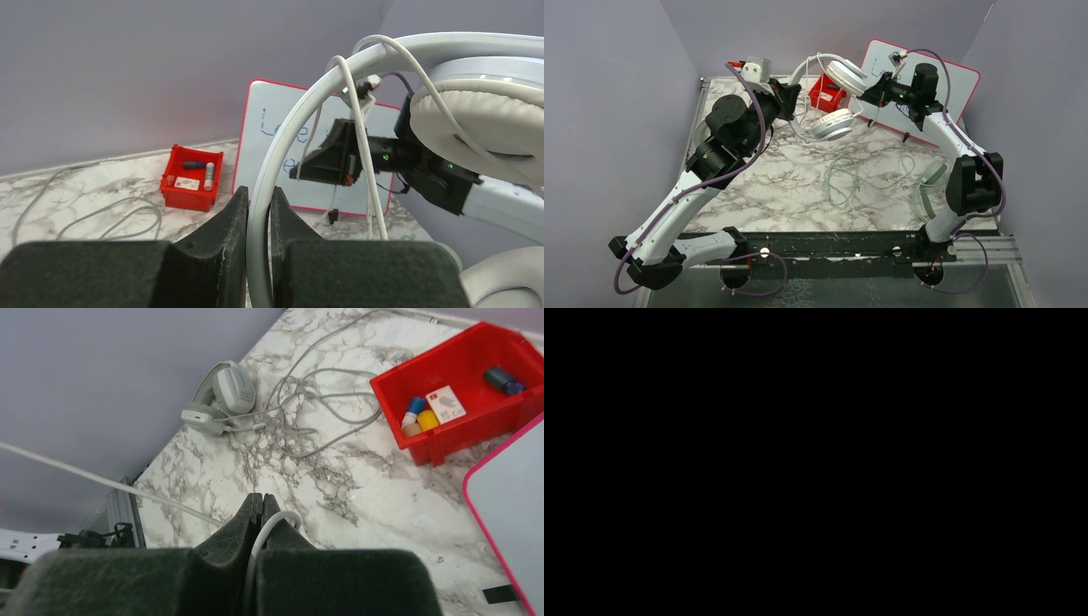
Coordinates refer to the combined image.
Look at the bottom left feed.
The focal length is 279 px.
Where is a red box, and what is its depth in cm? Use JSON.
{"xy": [449, 444], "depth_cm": 32.5}
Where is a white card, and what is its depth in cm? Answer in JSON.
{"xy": [446, 404], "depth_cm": 36.6}
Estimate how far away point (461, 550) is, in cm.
30.4
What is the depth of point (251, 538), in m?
0.087
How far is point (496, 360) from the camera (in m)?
0.350
